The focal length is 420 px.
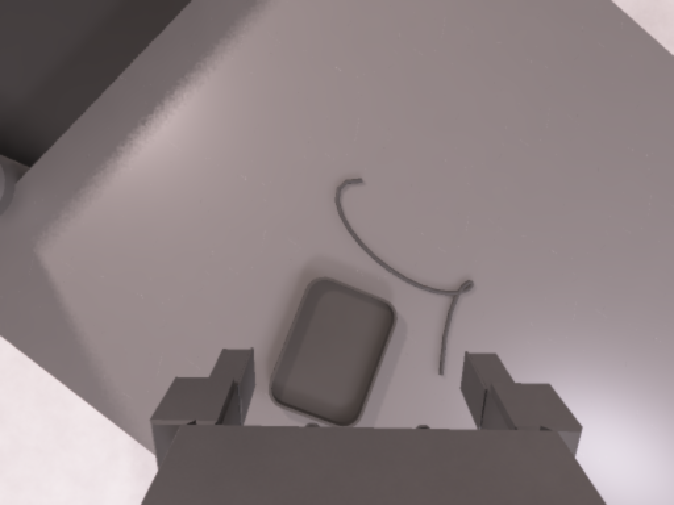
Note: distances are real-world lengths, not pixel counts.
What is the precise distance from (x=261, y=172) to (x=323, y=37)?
18.9cm

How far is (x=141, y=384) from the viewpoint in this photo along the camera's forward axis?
47.3 cm

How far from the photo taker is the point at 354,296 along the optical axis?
0.50 meters

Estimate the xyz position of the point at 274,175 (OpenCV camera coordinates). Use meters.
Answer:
(-0.075, -0.093, 0.506)

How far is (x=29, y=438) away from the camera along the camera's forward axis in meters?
1.18

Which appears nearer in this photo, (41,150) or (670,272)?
(670,272)

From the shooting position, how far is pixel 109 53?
2.033 feet

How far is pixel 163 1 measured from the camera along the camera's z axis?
0.64 meters

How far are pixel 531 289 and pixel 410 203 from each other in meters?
0.19

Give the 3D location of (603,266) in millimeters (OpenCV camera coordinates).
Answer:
(347, 18, 546)

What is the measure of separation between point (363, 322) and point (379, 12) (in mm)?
393

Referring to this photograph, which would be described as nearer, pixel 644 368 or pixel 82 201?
pixel 82 201

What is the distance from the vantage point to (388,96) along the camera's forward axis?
52.9 cm

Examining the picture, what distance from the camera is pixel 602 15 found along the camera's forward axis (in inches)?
22.49

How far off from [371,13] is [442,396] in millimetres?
487

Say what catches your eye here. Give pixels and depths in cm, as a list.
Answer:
- tray (332, 353): 49.6 cm

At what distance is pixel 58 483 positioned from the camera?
1.18 metres

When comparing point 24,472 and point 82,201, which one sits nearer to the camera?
point 82,201
